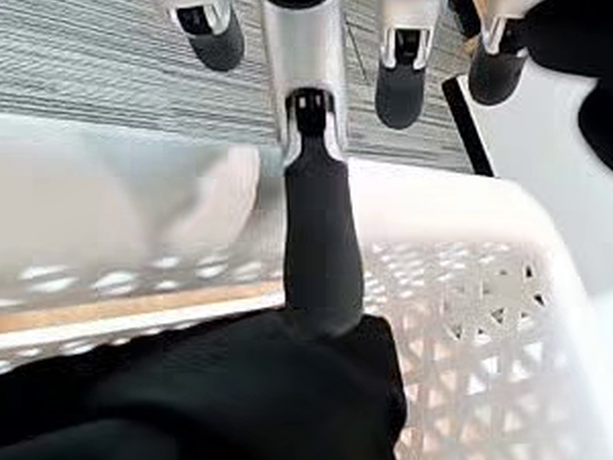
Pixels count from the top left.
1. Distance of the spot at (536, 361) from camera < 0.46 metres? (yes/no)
Yes.
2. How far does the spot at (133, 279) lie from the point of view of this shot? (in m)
0.111
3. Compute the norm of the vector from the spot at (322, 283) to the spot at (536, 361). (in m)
0.134
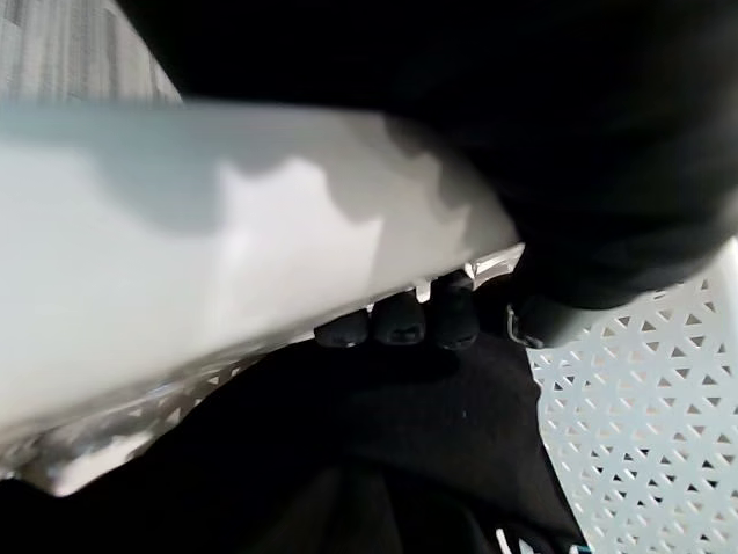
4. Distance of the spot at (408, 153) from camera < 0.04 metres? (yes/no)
No.
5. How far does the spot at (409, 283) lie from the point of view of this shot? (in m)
0.080
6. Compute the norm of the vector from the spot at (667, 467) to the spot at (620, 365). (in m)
0.062
